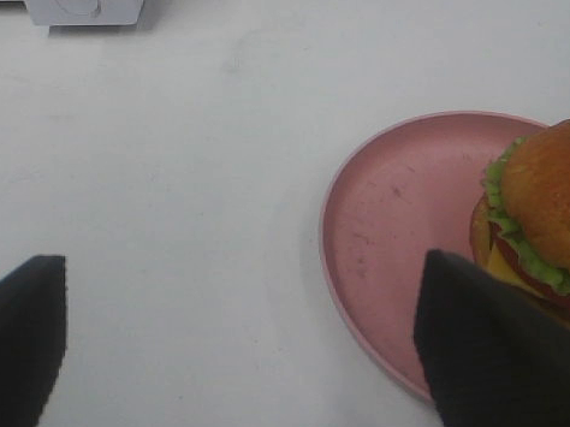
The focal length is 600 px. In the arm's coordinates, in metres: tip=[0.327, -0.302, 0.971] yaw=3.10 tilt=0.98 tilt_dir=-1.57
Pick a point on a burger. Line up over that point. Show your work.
Burger: pixel (562, 219)
Spot straight below the gripper: below the image
Error right in the image ≈ 0.139 m
Error up in the image ≈ 0.081 m
Image right, in the arm's axes = (cos(yaw), sin(yaw)) = (cos(3.10), sin(3.10)) = (-0.999, 0.042)
Image up, in the arm's axes = (-sin(yaw), cos(yaw)) = (-0.042, -0.999)
Move = error right · image right + error up · image up = 0.139 · (-0.999, 0.042) + 0.081 · (-0.042, -0.999) = (-0.142, -0.075) m
Target = tip + move = (0.327, -0.302) + (-0.142, -0.075) = (0.185, -0.377) m
Length of the move = √((-0.142)² + (-0.075)²) = 0.161 m
Lined up before moving (within 0.02 m)? 0.161 ≥ 0.02, so no
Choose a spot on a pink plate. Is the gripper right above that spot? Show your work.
Pink plate: pixel (386, 224)
Spot straight below the gripper: below the image
Error right in the image ≈ 0.087 m
Error up in the image ≈ 0.135 m
Image right, in the arm's axes = (cos(yaw), sin(yaw)) = (cos(3.10), sin(3.10)) = (-0.999, 0.042)
Image up, in the arm's axes = (-sin(yaw), cos(yaw)) = (-0.042, -0.999)
Move = error right · image right + error up · image up = 0.087 · (-0.999, 0.042) + 0.135 · (-0.042, -0.999) = (-0.093, -0.131) m
Target = tip + move = (0.327, -0.302) + (-0.093, -0.131) = (0.234, -0.433) m
Length of the move = √((-0.093)² + (-0.131)²) = 0.161 m
Lined up (within 0.02 m)? 0.161 ≥ 0.02, so no
